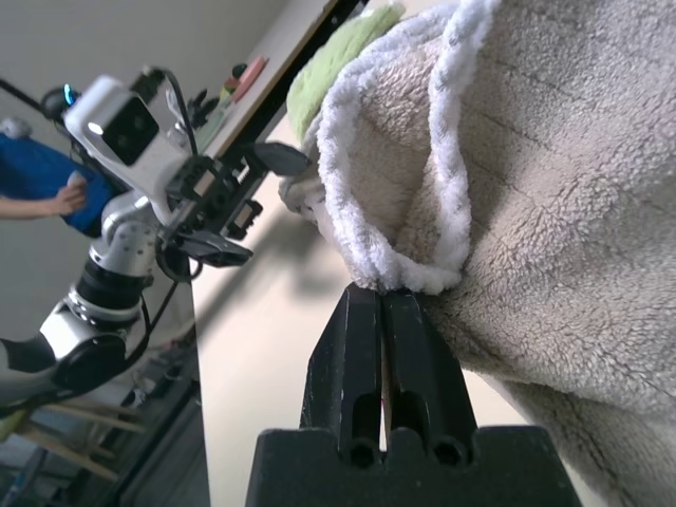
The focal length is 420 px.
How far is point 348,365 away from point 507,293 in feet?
0.153

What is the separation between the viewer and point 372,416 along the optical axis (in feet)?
0.250

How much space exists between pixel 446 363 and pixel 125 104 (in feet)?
0.862

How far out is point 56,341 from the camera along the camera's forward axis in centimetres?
37.0

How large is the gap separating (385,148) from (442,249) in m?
0.035

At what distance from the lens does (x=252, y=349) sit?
0.307 m

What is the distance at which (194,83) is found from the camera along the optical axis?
6.724ft

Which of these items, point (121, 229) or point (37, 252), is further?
point (37, 252)

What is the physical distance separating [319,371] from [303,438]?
0.080 ft

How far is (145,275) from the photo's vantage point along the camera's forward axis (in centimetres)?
40.0

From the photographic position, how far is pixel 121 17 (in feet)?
6.077

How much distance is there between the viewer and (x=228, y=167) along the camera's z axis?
30.6cm

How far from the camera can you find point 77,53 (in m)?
1.852

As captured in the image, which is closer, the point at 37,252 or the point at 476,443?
the point at 476,443

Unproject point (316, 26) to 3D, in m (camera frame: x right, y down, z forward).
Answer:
(-0.050, -0.707, 1.263)

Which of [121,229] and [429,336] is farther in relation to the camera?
[121,229]

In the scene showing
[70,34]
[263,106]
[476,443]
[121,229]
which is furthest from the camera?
[70,34]

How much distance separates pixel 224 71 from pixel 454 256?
7.374 feet

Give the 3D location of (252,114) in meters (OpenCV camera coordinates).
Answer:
(-0.241, -0.431, 1.251)

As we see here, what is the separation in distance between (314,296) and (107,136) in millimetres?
167

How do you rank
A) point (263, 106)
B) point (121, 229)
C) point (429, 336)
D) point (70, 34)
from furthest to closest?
1. point (70, 34)
2. point (263, 106)
3. point (121, 229)
4. point (429, 336)

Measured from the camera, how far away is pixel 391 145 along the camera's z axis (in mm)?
121

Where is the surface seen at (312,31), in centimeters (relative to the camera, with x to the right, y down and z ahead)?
(-6.3, -69.5, 126.4)
